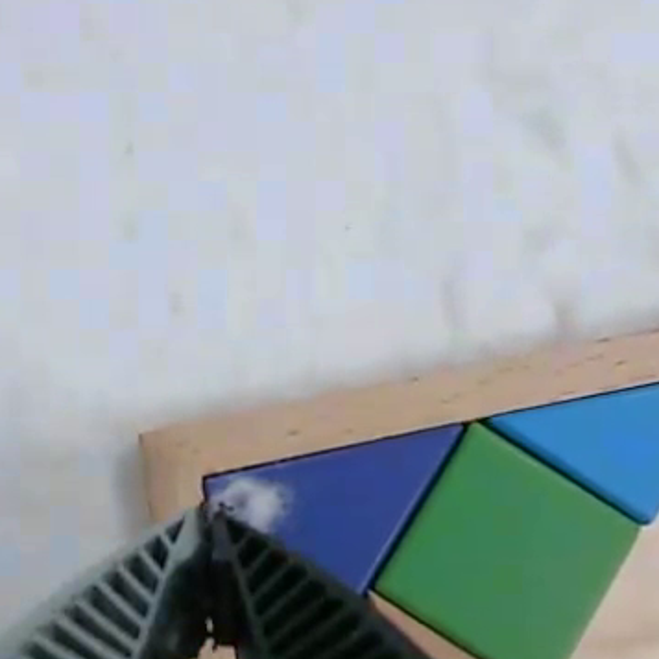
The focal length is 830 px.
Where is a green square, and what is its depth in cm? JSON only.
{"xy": [508, 554], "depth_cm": 14.8}
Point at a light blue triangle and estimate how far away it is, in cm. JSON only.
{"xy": [615, 436], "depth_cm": 15.4}
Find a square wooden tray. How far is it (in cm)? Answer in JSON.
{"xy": [442, 399], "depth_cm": 15.6}
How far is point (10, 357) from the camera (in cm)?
15.8
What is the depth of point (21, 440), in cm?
15.6
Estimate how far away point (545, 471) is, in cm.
15.1
